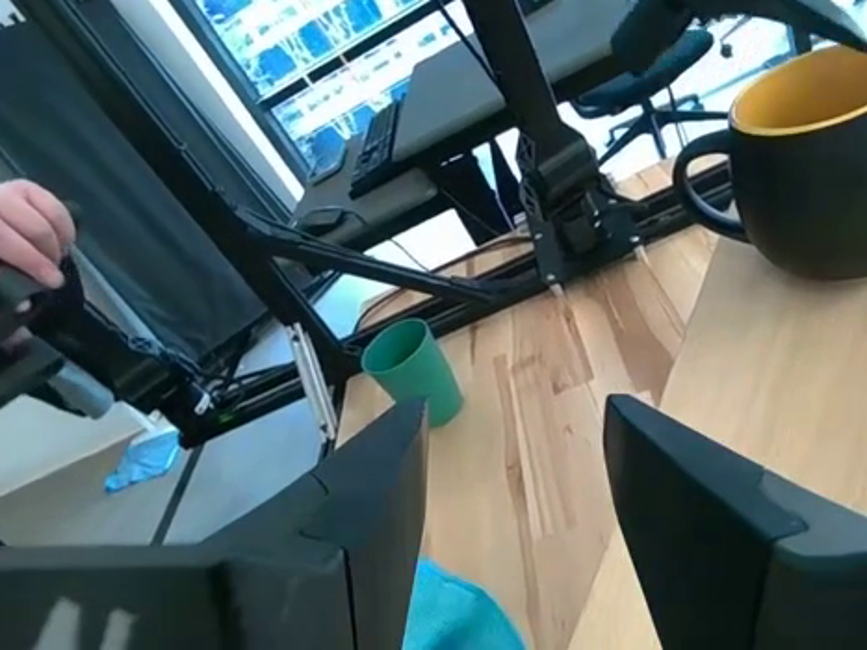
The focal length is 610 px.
Input: Relative to my gripper, is the dark mug on the left or the right? Answer in JSON.
Output: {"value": "right"}
Input: Approach-axis distance from fingertips to the dark mug, please. Report lengths in inches. Answer in JSON.
Output: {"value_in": 7.7}
